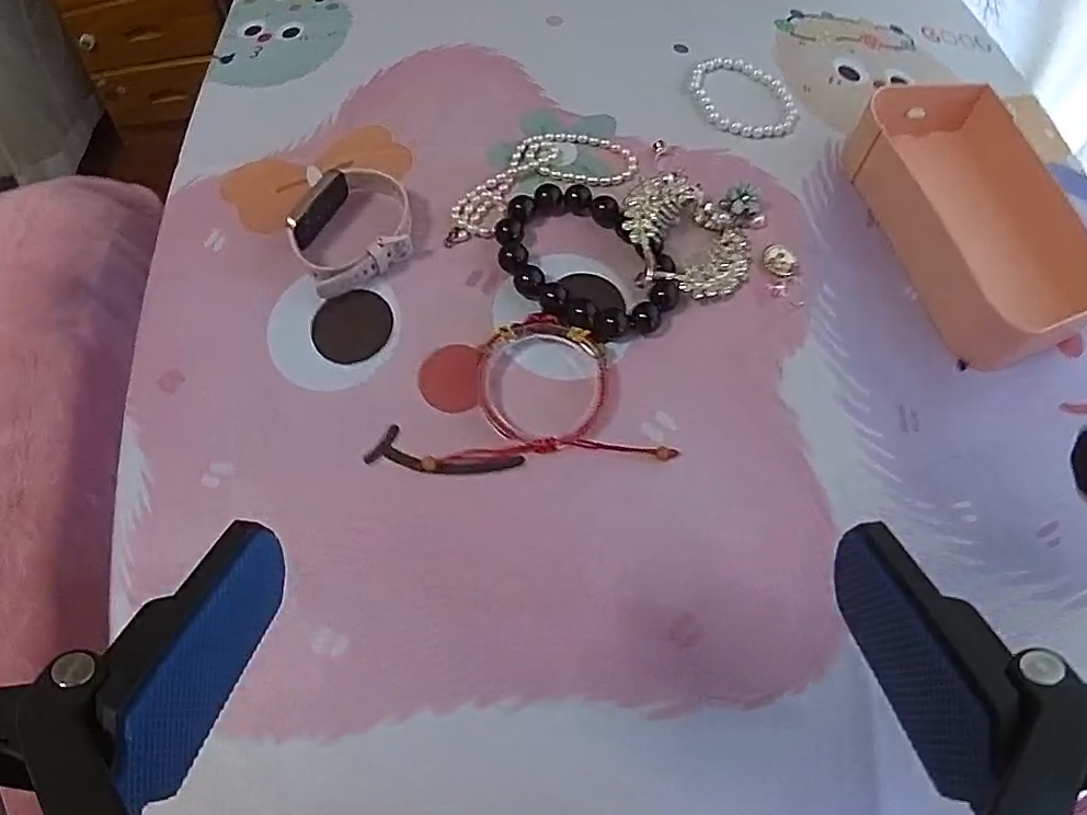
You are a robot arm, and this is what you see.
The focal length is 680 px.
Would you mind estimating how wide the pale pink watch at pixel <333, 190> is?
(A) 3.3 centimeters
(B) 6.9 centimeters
(B) 6.9 centimeters

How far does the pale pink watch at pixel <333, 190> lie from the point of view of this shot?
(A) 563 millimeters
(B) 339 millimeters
(B) 339 millimeters

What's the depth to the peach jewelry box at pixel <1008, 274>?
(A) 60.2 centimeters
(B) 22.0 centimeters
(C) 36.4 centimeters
(C) 36.4 centimeters

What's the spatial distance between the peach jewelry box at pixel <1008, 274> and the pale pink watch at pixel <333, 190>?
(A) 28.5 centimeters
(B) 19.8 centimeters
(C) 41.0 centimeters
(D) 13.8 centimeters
(C) 41.0 centimeters

